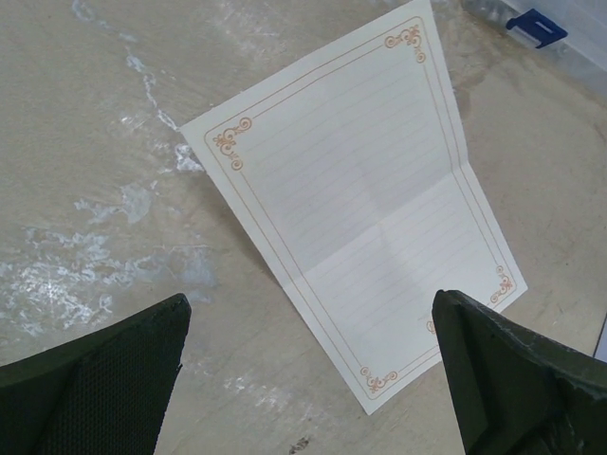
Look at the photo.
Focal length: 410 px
**Could you tell me how far apart point (73,252) and point (177,224) really are, in inches? Spell it out.**
two inches

**Depth ordering question: point (177,224) in front of point (500,212) relative to the camera? Yes or no?**
yes

**For this image, determine the depth of point (528,217). Give it in inches. Spell it out.**
eleven inches

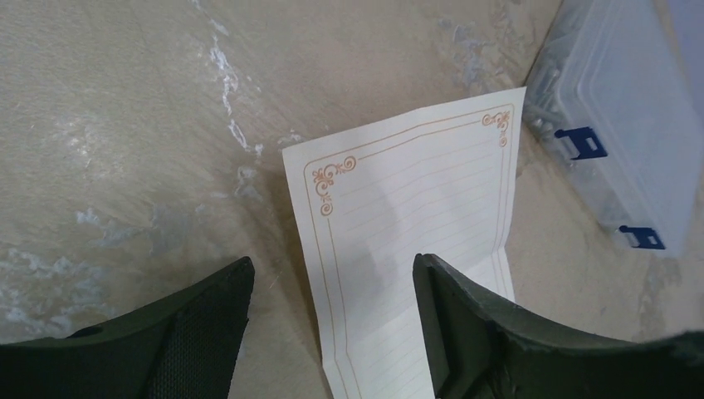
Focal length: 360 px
**Could you tell me how far apart point (465,332) and point (46,260) really are, in inches? Spell it out.**
five inches

**Depth ordering question: point (46,260) in front of point (560,174) relative to the camera? Yes or no?**
yes

**For this image, determine the depth of point (180,33). Give it in inches. Spell it out.**
five inches

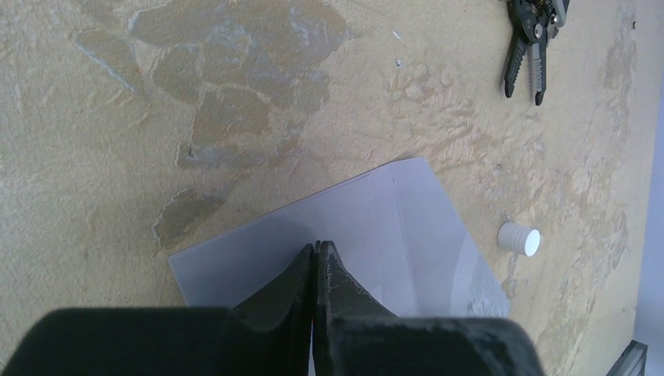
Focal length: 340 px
**Could you tell me how far apart point (381,273) and point (301,189) really are, in inches? Spell it out.**
three inches

**Depth ordering question: point (301,189) in front of point (460,160) relative to the camera? Yes or no?**
yes

**For this image, determine the depth of point (116,244). Give it in inches. Spell it out.**
four inches

